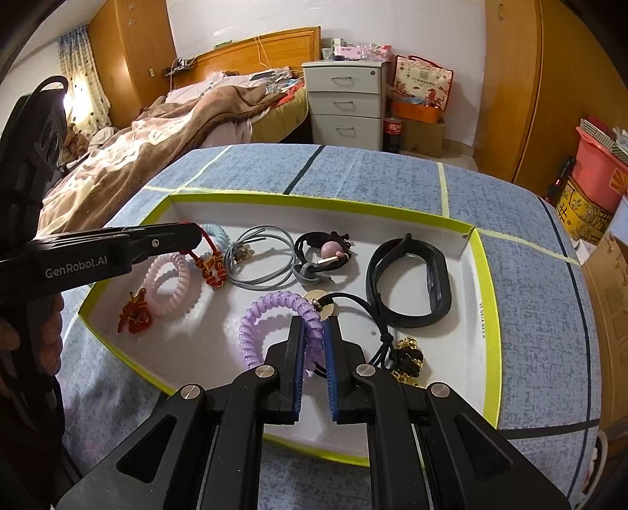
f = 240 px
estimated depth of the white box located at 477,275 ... 13 centimeters
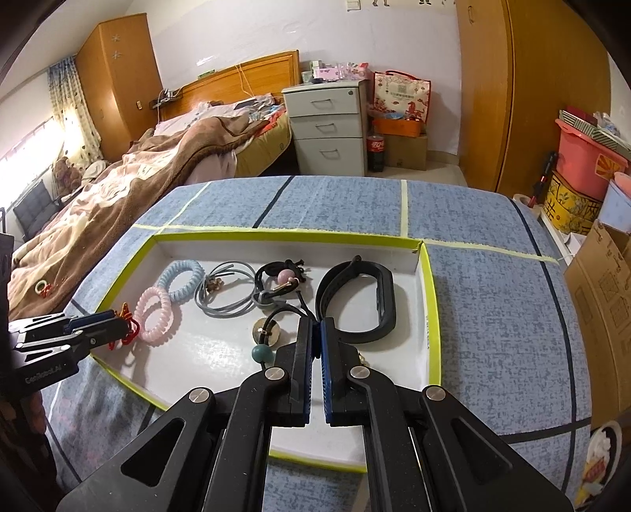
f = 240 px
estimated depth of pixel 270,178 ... 34 centimeters
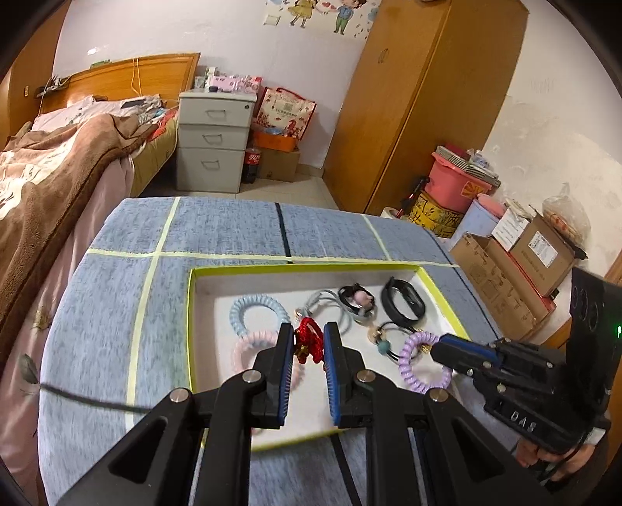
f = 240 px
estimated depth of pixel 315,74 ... 122 centimeters
